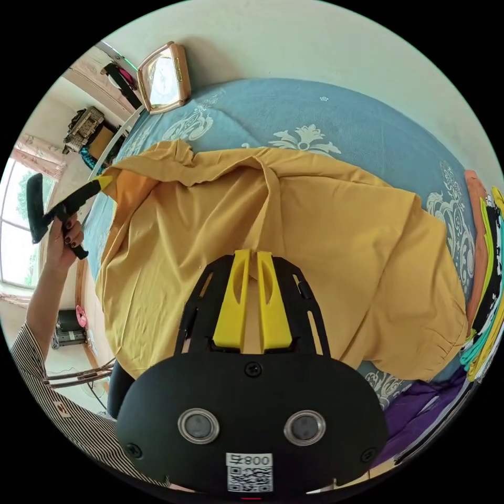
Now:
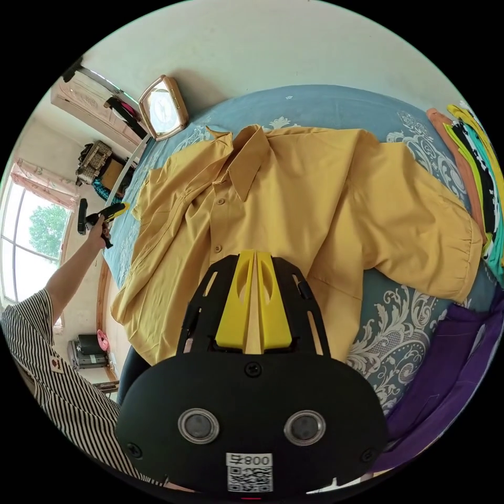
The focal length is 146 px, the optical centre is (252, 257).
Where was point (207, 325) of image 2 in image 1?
on the gripper
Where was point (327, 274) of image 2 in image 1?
hidden
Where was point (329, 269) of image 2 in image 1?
hidden
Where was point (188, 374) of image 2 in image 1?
on the gripper
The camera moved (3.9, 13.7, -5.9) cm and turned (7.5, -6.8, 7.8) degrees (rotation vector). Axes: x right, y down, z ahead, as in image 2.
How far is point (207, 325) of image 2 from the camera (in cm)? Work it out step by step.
Same point in image 1: it moves with the camera, so can't triangulate
Estimated depth ≈ 6.5 cm
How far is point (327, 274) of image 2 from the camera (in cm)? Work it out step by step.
Same point in image 1: hidden, so can't triangulate
Estimated depth ≈ 18.9 cm
